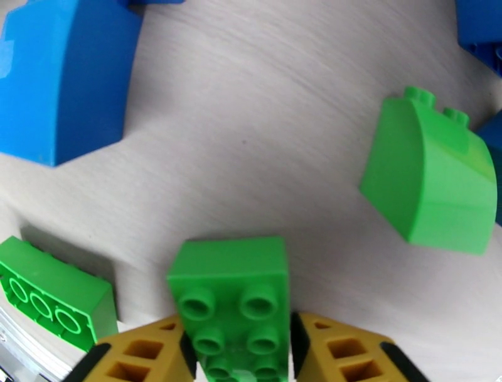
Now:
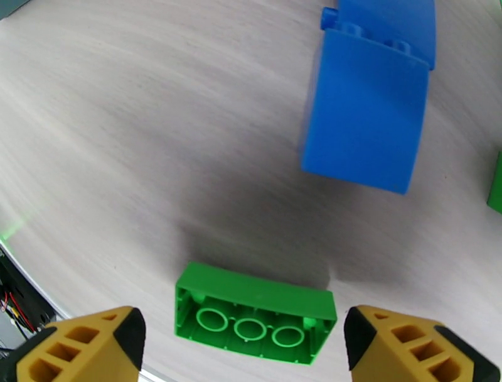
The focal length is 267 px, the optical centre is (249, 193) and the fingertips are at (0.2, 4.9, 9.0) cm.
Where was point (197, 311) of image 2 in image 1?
[9, 280]
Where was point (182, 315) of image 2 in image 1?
[4, 282]
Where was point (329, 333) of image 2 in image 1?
[91, 328]
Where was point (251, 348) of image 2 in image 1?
[52, 326]
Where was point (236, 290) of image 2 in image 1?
[22, 263]
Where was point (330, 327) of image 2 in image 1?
[87, 321]
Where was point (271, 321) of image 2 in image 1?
[51, 301]
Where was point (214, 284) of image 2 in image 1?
[14, 257]
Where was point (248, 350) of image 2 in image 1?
[51, 327]
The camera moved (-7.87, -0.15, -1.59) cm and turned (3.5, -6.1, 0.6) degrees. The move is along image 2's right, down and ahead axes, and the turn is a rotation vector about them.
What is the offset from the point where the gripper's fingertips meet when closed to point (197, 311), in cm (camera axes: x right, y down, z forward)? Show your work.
Same point in image 1: (9, 280)
Lens distortion: too large to triangulate
Depth by eye ~ 9.6 cm
Right of the camera ~ -2.1 cm
Down from the camera ~ 4.7 cm
Offset = (right, down, depth) - fingertips = (-2.1, 4.7, 9.6) - (0.2, 4.9, 9.0) = (-2.3, -0.2, 0.6) cm
Is that point where the fingertips would close? maybe
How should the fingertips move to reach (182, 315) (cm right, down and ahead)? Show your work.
Same point in image 1: (4, 282)
Lens distortion: too large to triangulate
Depth by eye ~ 10.1 cm
Right of the camera ~ -2.9 cm
Down from the camera ~ 5.1 cm
Offset = (right, down, depth) - fingertips = (-2.9, 5.1, 10.1) - (0.2, 4.9, 9.0) = (-3.1, 0.2, 1.1) cm
Is that point where the fingertips would close? maybe
